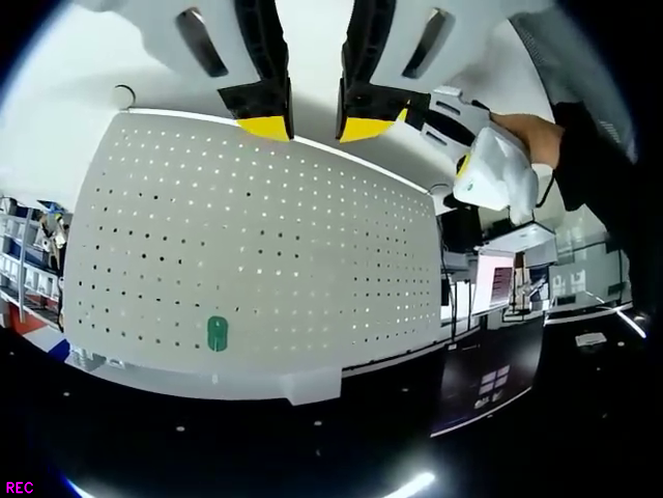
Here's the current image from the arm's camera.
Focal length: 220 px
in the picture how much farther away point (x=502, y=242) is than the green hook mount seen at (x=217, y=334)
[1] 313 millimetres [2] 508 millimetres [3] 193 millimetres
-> 1
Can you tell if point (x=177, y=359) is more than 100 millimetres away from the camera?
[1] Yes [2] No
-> 1
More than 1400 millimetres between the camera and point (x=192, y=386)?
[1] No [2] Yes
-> 2
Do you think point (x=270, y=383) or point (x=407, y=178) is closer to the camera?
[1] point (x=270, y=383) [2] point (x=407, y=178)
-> 2
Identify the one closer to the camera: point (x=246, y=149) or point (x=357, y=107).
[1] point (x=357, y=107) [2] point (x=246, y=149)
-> 1
